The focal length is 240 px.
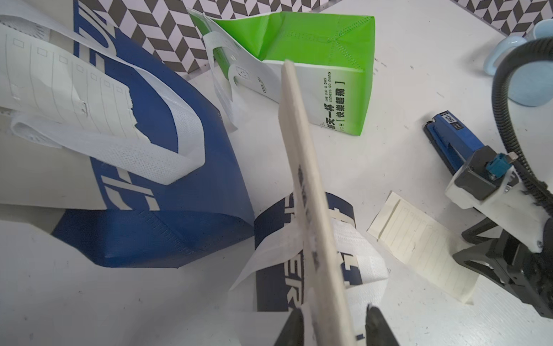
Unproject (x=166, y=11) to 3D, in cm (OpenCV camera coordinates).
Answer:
(-16.4, -23.5, 42.2)

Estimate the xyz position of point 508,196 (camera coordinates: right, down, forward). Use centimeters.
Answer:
(20.3, 1.8, 17.4)

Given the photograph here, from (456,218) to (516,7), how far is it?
0.48 meters

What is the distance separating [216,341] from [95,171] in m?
0.22

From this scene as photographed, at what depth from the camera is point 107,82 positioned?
0.724 feet

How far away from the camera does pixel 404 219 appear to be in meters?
0.30

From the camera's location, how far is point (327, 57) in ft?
0.97

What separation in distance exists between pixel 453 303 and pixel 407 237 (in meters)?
0.09

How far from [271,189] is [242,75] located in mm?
191

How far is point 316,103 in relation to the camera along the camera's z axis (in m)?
0.35

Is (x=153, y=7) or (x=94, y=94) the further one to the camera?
(x=153, y=7)

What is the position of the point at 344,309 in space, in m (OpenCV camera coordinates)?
(0.019, 0.035, 0.062)

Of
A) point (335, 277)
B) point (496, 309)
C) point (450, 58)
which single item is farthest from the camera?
point (450, 58)

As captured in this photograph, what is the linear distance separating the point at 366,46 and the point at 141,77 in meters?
0.25

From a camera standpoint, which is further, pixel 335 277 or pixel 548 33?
pixel 548 33

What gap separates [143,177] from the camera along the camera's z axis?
0.19 m

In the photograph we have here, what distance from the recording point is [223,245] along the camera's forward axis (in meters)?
0.31

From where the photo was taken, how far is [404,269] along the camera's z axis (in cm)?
27.8

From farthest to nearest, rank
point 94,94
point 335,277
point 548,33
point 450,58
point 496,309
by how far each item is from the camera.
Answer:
point 450,58 → point 548,33 → point 496,309 → point 94,94 → point 335,277

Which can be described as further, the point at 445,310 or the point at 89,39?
the point at 445,310

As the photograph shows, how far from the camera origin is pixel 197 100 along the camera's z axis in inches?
11.73

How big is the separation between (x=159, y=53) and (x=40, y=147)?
1.166 feet

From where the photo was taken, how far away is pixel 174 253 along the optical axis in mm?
265
